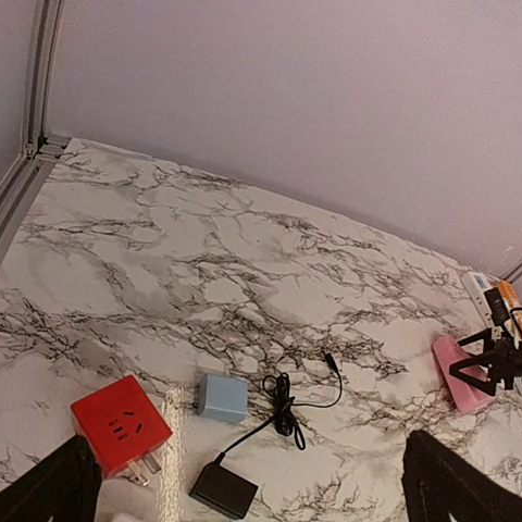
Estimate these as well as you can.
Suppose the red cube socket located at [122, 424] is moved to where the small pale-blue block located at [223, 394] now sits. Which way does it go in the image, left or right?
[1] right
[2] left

1

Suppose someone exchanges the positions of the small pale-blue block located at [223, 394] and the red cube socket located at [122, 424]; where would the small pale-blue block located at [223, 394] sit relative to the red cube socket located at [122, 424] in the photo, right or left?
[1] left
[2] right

1

